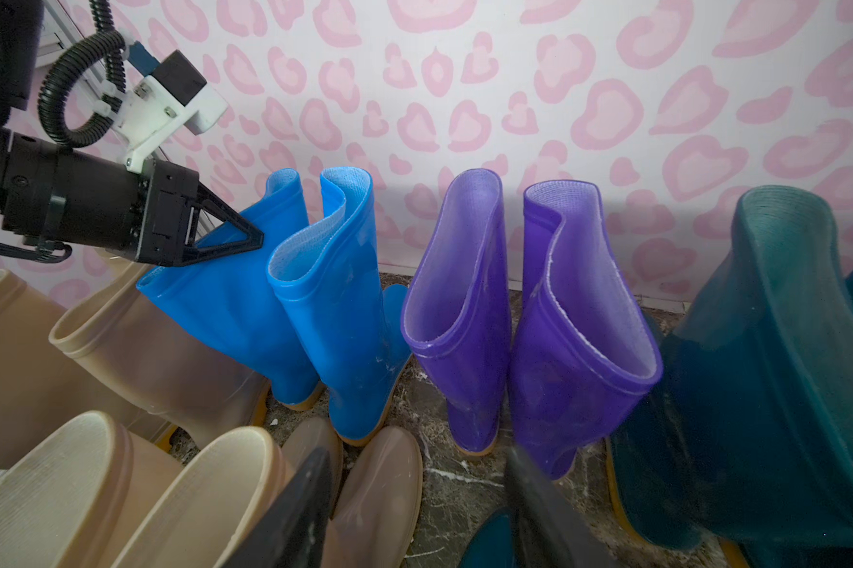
**Question:** In normalised coordinates running from -1 at the left edge to +1 at the right edge, is the beige boot near <121, 337>'s horizontal coordinate negative or positive?
**Answer:** negative

**Question:** If this image were a map with north pointing up, which of the glossy dark teal rubber boot near <748, 446> or the purple rain boot near <455, 310> would lie further north?
**Answer:** the purple rain boot

**Question:** In standard image coordinates, where y grows downward, which of the glossy dark teal rubber boot near <748, 446> or the purple rain boot near <455, 310> has the larger y value?
**Answer:** the glossy dark teal rubber boot

**Question:** To keep a tool well away from the glossy dark teal rubber boot near <748, 446>, on which side of the beige boot near <121, 337> should it wait, right or left in the image?
**Answer:** left

**Question:** Rebuilding this photo as paper cutout layers, should the purple rain boot near <455, 310> be placed in front of the beige boot near <121, 337>?
**Answer:** yes

**Question:** If the picture were rotated 90 degrees to the right, would the purple rain boot near <455, 310> sit below or above the glossy dark teal rubber boot near <748, 446>?
**Answer:** above

